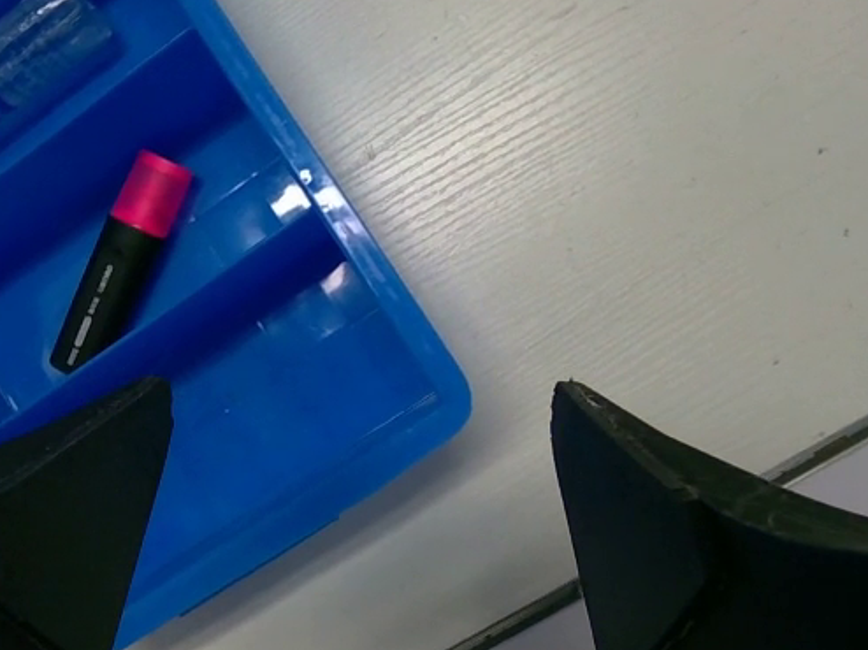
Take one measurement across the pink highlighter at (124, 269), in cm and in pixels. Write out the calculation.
Physical size ≈ 2.6 cm
Endpoints: (92, 255), (149, 280)
Size in the image = √((149 − 92)² + (280 − 255)²) = 62 px
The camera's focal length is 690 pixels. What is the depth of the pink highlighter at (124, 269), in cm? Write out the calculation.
Distance = focal length × physical size / size in the image = 690 × 2.6 / 62 = 28.9 cm
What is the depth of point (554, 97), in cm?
29.6
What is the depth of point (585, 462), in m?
0.122
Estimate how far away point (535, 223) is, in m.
0.296
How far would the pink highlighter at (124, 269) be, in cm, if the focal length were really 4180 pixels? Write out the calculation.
Distance = focal length × physical size / size in the image = 4180 × 2.6 / 62 = 175.3 cm
